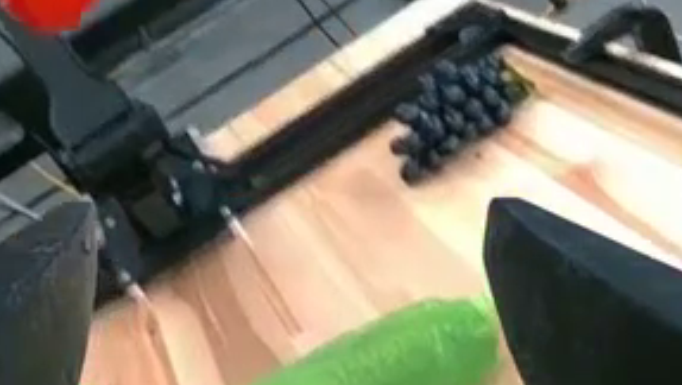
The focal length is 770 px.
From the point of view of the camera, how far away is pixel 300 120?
796mm

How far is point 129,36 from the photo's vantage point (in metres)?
1.02

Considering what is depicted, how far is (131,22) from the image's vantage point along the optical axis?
1.01 meters

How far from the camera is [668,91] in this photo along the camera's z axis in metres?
0.60

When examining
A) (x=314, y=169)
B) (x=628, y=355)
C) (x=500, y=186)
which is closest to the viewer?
(x=628, y=355)

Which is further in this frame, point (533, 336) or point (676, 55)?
point (676, 55)

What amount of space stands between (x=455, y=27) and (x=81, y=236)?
28.91 inches

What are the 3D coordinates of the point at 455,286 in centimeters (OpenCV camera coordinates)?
(7.5, 6.2, 55.6)

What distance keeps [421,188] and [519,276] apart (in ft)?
1.80

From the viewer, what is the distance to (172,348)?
0.62 meters

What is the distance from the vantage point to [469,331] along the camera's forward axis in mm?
474

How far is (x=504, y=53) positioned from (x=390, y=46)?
0.15 m

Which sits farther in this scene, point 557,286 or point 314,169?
point 314,169

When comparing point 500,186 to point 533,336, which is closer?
point 533,336

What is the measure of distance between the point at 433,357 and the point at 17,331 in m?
0.41

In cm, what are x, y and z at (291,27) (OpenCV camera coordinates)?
(-22.2, -72.3, 331.4)

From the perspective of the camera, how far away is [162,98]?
330.0 cm

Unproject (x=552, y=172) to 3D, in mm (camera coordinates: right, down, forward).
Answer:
(154, -17, 601)

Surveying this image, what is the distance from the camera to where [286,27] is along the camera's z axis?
3339 millimetres

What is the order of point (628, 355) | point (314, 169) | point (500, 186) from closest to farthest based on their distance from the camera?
point (628, 355)
point (500, 186)
point (314, 169)

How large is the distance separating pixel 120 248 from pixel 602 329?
2.199ft

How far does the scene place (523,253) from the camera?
0.10 metres
